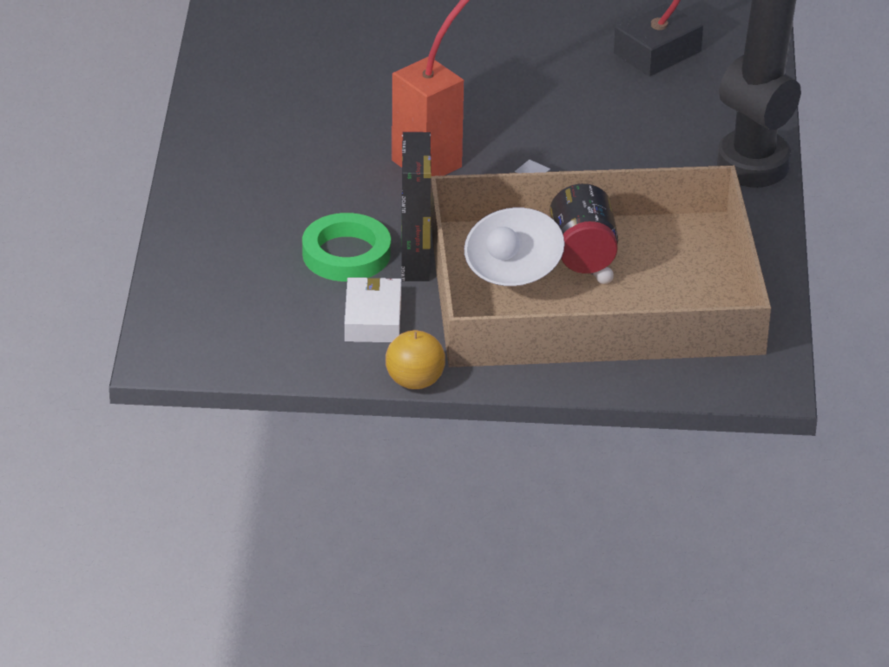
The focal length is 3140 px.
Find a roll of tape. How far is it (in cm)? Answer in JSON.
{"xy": [346, 264], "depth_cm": 403.6}
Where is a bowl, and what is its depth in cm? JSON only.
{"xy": [530, 254], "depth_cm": 401.9}
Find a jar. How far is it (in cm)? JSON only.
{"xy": [585, 227], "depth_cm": 398.4}
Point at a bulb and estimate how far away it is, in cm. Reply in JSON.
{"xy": [604, 275], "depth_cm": 403.1}
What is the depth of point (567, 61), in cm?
444.6
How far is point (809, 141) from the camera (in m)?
5.784
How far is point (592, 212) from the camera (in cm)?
400.4
